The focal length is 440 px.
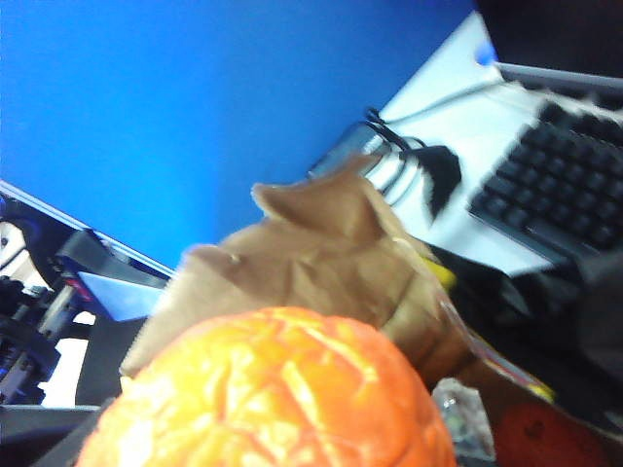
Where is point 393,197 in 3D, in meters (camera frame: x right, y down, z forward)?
(0.096, -0.044, 0.556)

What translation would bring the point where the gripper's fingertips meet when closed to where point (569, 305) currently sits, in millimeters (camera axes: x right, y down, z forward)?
(157, 6, 165)

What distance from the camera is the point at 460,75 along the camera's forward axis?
59.5 cm

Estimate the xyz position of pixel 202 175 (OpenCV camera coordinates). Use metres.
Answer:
(-0.143, -0.071, 0.554)

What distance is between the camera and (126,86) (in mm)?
458

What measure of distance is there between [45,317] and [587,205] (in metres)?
0.41

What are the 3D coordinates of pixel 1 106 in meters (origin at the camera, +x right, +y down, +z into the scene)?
(-0.294, -0.117, 0.413)

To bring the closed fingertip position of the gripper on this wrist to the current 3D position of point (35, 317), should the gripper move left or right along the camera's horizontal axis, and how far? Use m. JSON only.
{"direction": "left", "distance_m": 0.153}

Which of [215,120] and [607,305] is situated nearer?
[607,305]

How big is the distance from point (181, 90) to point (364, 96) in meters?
0.26

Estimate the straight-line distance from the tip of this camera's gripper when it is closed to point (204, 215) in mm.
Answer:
514

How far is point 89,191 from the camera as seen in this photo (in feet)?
1.62

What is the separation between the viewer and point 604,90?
12.45 inches

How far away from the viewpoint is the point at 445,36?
2.104 ft

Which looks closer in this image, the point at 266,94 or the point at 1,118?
the point at 1,118

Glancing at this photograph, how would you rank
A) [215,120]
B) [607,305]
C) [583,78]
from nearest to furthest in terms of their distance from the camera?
[607,305] < [583,78] < [215,120]

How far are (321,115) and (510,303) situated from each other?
0.40 meters

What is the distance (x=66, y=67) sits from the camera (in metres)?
0.42

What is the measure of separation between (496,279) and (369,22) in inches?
16.31

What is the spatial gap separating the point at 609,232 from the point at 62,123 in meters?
0.51

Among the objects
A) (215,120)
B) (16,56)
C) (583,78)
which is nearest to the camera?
(583,78)

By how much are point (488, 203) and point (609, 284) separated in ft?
0.64

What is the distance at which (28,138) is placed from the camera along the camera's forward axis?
0.44m

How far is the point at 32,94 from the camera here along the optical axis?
1.381ft

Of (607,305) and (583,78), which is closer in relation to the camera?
(607,305)

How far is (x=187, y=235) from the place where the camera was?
589 millimetres
